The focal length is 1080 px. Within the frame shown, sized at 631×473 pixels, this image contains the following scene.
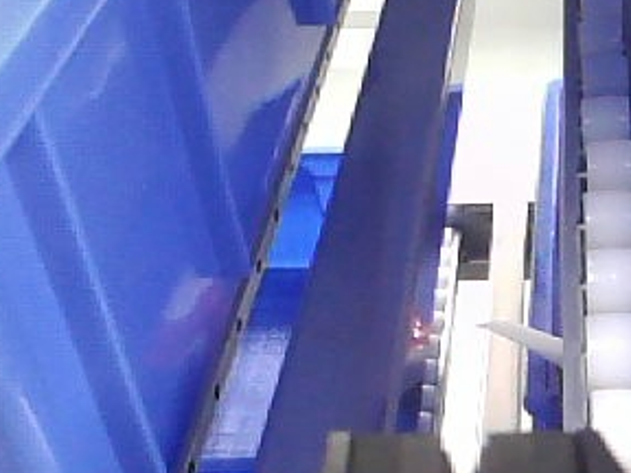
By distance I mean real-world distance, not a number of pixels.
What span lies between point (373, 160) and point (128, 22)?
15.4cm

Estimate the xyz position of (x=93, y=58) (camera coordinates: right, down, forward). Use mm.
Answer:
(-52, -43, 267)

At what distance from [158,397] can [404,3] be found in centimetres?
27.3

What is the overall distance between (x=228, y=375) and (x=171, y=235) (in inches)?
2.70

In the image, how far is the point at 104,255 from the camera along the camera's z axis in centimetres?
28.1

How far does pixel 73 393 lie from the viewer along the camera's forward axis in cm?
27.2

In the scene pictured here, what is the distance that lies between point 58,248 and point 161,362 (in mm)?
78

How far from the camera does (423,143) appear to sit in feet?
1.395

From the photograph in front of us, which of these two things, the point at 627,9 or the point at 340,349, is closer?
the point at 340,349

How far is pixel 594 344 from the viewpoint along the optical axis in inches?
14.23

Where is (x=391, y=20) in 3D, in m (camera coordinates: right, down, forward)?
(0.036, -0.103, 0.514)

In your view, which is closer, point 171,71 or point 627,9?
point 171,71

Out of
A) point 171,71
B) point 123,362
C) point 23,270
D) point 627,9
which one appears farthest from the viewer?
point 627,9

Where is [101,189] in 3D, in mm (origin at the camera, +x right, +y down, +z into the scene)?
(-52, -12, 278)

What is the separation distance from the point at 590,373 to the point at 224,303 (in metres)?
0.128

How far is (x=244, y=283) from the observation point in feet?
1.315

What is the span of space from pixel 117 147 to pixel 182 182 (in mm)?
57

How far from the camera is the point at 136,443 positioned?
0.991ft

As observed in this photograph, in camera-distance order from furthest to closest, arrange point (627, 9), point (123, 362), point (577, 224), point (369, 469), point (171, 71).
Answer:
point (627, 9) > point (577, 224) > point (171, 71) > point (123, 362) > point (369, 469)

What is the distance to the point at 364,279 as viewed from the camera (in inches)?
14.34

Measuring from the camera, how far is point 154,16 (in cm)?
30.5

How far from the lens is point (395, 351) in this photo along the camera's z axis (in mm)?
332

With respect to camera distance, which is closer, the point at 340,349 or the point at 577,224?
the point at 340,349
